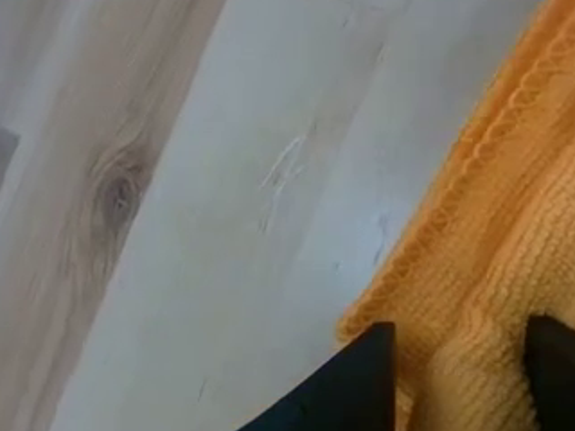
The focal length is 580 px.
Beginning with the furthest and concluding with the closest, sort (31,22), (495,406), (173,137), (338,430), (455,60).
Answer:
(31,22), (173,137), (455,60), (495,406), (338,430)

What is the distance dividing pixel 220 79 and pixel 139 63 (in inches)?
0.93

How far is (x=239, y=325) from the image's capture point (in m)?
0.133

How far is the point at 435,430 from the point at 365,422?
34mm

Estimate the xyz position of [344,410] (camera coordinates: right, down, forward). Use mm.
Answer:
(7, 23, 68)

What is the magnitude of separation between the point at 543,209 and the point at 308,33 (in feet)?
0.227

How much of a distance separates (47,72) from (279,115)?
6.9 centimetres

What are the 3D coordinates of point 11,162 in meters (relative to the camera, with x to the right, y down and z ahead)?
(-0.070, -0.013, 0.168)

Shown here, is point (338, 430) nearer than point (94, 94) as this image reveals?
Yes

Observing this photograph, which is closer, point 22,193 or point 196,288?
point 196,288

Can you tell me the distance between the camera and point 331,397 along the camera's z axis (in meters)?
0.072

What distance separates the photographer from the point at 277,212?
13.3 centimetres

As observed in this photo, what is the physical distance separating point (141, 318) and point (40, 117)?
0.200ft

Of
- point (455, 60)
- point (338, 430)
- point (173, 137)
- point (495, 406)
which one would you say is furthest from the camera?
point (173, 137)

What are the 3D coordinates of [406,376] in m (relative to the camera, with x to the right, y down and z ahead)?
(0.022, 0.030, 0.105)

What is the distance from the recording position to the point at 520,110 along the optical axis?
103 millimetres

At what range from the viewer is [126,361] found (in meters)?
0.145

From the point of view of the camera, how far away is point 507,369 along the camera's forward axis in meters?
0.095

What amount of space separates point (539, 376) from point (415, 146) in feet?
0.178

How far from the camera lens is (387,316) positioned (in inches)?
4.27

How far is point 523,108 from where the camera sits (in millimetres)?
102

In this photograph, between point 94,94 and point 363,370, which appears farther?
point 94,94

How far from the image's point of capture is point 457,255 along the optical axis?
0.105 m
